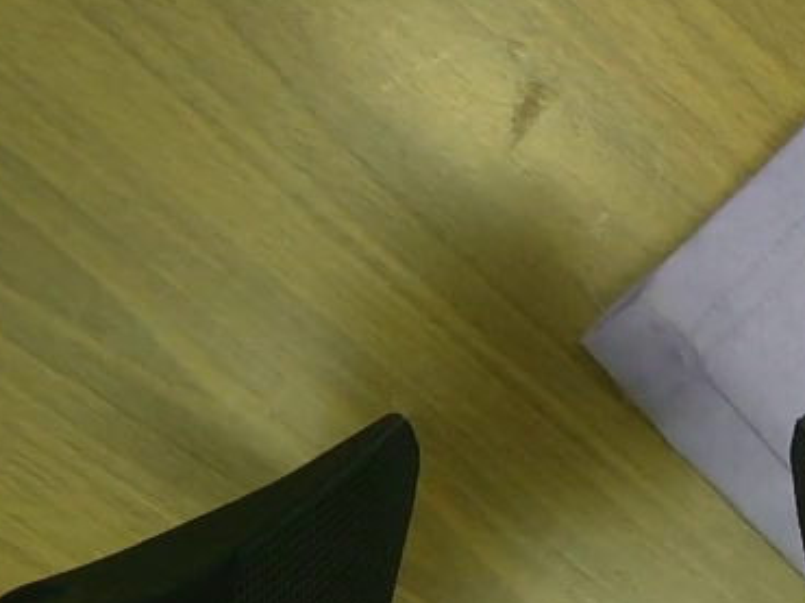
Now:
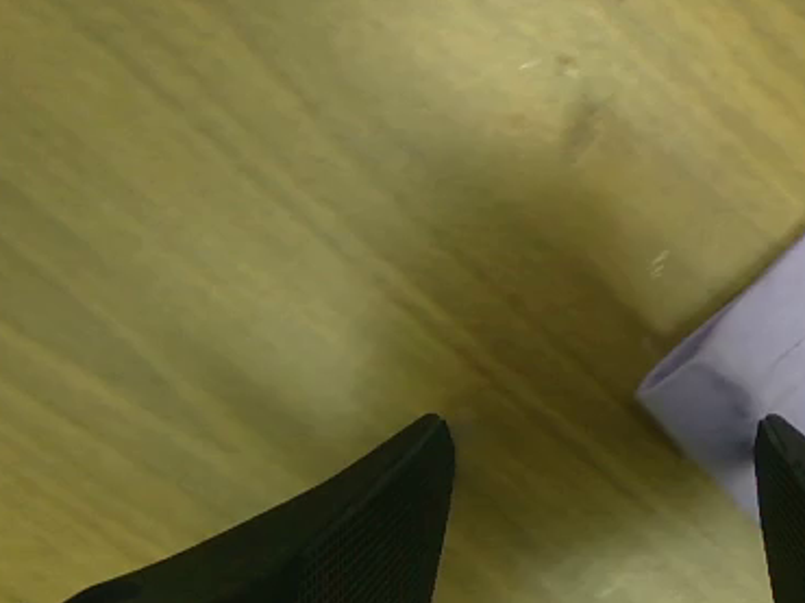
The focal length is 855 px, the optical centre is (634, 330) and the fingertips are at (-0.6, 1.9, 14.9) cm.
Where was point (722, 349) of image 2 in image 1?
[658, 300]
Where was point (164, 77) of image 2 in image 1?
[152, 53]
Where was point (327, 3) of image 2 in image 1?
out of view
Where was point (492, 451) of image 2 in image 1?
[449, 397]
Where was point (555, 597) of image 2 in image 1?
[511, 536]
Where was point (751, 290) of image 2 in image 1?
[683, 248]
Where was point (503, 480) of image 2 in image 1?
[460, 425]
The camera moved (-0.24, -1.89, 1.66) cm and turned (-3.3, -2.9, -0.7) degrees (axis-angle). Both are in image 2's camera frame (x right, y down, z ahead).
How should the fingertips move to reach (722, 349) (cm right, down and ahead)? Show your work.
Match in image 1: (658, 300)
Lens distortion: small
With the camera's turn undone = (658, 300) rotated by (3.3, 2.9, 0.7) degrees = (702, 251)
Disparity in y = 251 − 349 = -98 px
Pixels from centre = 251 − 330 = -79 px
Depth = (focal length × move down − pixels from centre × move ahead) ÷ disparity = (855 × (-1.89) − (-79) × 1.66) ÷ (-98) = (-1615.95 − (-131.14)) ÷ (-98) = -1484.81 ÷ (-98) = 15.2 cm
Right of the camera = (x − centre x) × depth ÷ focal length = (722 − 634) × 15.2 ÷ 855 = 1.6 cm
Down from the camera = (y − centre y) × depth ÷ focal length = (349 − 330) × 15.2 ÷ 855 = 0.3 cm
Offset = (right, down, depth) − fingertips = (1.6, 0.3, 15.2) − (-0.6, 1.9, 14.9) = (2.2, -1.6, 0.3) cm
Would the fingertips close on that exact spot? maybe
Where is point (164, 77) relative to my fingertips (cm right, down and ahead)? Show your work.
Match in image 1: (152, 53)
Lens distortion: small
With the camera's turn undone = (152, 53) rotated by (3.3, 2.9, 0.7) degrees = (202, 0)
Disparity in y = 0 − 77 = -77 px
Pixels from centre = 0 − 330 = -330 px
Depth = (focal length × move down − pixels from centre × move ahead) ÷ disparity = (855 × (-1.89) − (-330) × 1.66) ÷ (-77) = (-1615.95 − (-547.8)) ÷ (-77) = -1068.15 ÷ (-77) = 13.9 cm
Right of the camera = (x − centre x) × depth ÷ focal length = (164 − 634) × 13.9 ÷ 855 = -7.6 cm
Down from the camera = (y − centre y) × depth ÷ focal length = (77 − 330) × 13.9 ÷ 855 = -4.1 cm
Offset = (right, down, depth) − fingertips = (-7.6, -4.1, 13.9) − (-0.6, 1.9, 14.9) = (-7.0, -6.0, -1.0) cm
Would the fingertips close on that exact spot? no
